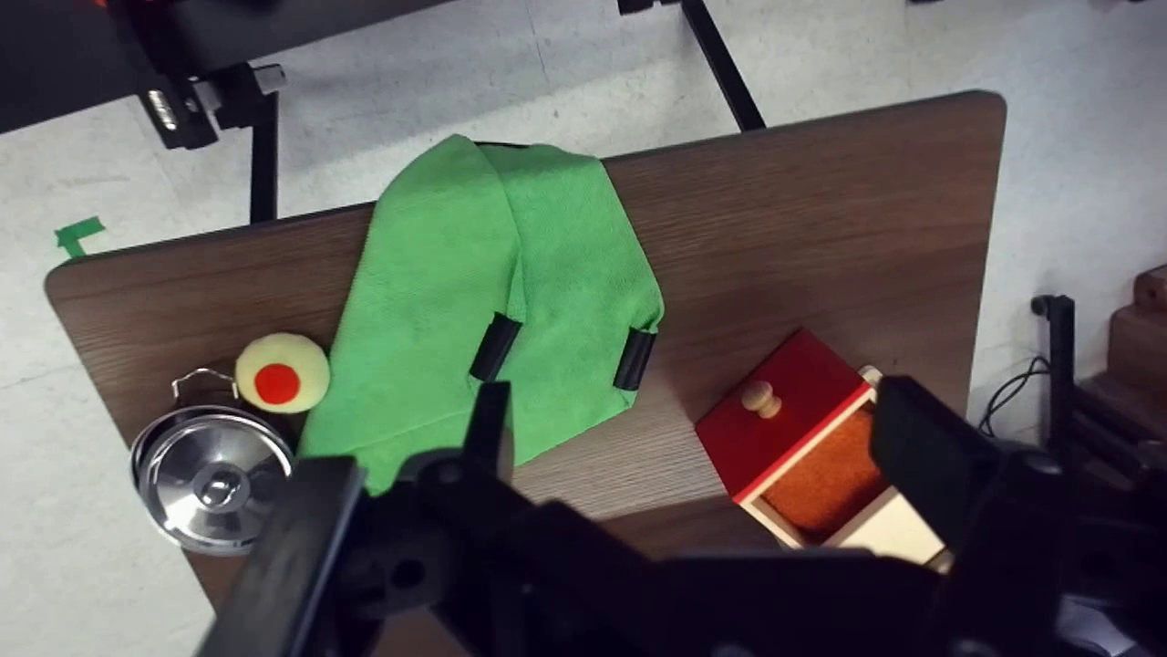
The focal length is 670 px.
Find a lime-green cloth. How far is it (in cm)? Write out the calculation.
Pixel: (464, 284)
Edge pixels: (352, 283), (617, 369)
Size in the image = √((617 − 352)² + (369 − 283)²) = 279 px
Real size ≈ 19.2 cm
Depth = focal length × real size ÷ size in the image = 670 × 19.2 ÷ 279 = 46.1 cm
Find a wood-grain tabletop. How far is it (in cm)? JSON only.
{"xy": [821, 209], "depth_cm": 46.3}
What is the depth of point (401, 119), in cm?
105.5
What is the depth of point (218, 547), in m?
0.469
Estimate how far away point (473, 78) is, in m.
1.044
